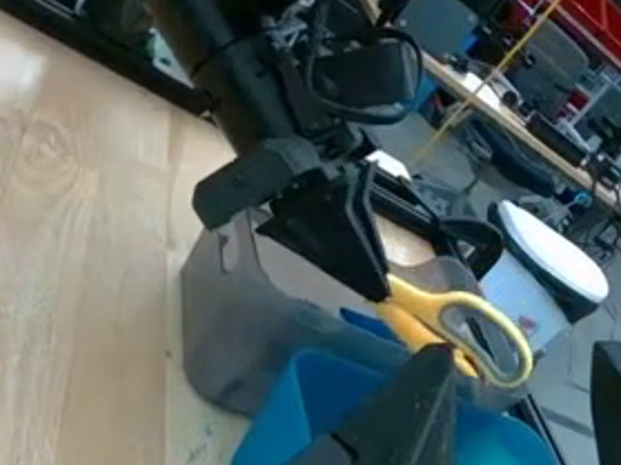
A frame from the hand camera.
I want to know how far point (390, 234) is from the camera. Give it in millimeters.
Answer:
711 mm.
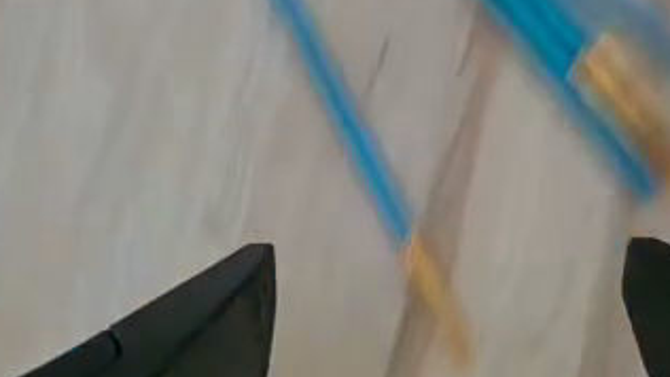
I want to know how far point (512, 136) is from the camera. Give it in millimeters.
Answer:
188 mm.
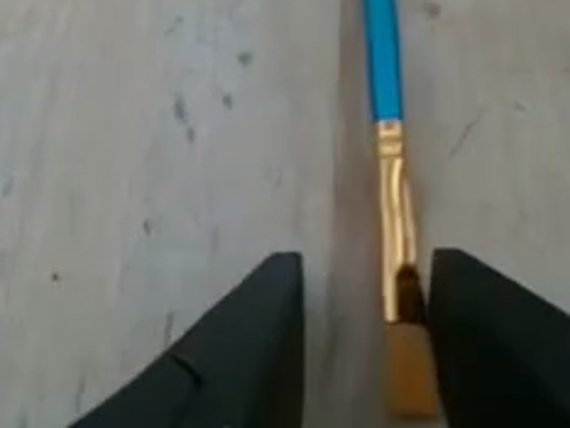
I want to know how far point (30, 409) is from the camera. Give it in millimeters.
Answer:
111 mm.
